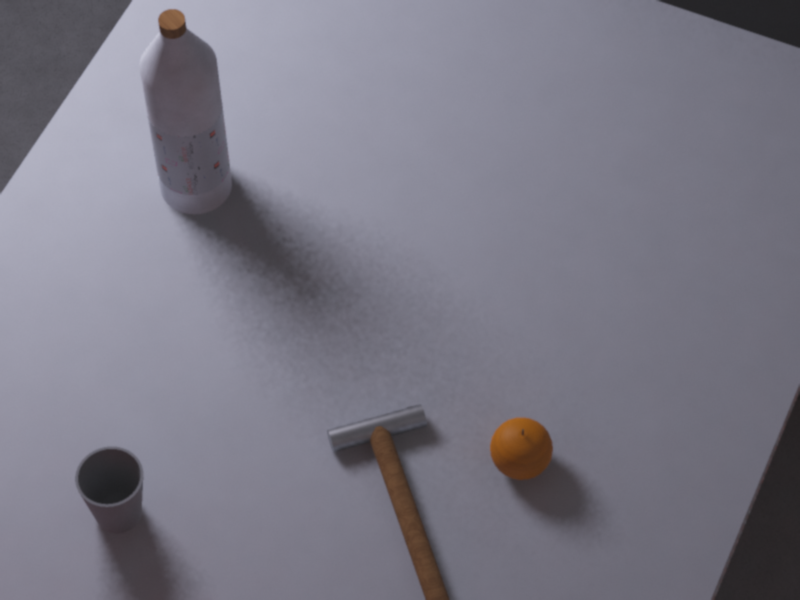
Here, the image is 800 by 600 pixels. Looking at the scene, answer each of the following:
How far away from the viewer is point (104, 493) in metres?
2.378

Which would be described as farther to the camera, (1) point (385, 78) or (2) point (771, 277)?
(1) point (385, 78)

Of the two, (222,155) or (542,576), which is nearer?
(542,576)

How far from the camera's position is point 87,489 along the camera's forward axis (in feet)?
7.672

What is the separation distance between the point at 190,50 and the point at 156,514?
1.695 feet

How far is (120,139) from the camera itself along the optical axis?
8.718 ft

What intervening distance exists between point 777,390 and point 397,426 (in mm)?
440

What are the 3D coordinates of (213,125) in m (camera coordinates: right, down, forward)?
(-0.215, -0.202, 2.475)

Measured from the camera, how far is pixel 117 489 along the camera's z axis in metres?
2.381

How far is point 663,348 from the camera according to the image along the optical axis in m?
2.488

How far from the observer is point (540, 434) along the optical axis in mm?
2359

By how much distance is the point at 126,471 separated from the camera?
235.1 cm

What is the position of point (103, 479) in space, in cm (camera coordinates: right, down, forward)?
(-32.7, 19.8, 236.0)

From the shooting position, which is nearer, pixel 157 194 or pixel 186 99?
pixel 186 99

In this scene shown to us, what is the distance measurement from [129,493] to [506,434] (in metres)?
0.424

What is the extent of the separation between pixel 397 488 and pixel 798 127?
0.717m

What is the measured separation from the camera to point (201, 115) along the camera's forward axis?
2.443 meters
